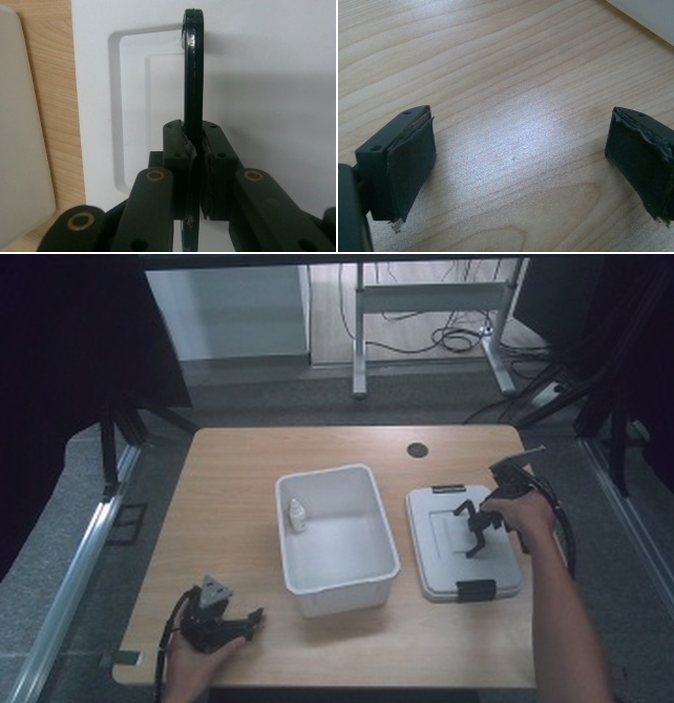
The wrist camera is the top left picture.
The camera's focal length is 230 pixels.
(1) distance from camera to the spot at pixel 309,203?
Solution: 13.4 centimeters.
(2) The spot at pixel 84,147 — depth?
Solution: 17.3 centimeters.
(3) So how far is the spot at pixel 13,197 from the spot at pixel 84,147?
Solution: 9.6 centimeters.
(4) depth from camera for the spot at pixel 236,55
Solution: 13.4 centimeters.
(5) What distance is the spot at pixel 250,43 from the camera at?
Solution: 12.9 centimeters.
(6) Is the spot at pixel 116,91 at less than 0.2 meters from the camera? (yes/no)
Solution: Yes.
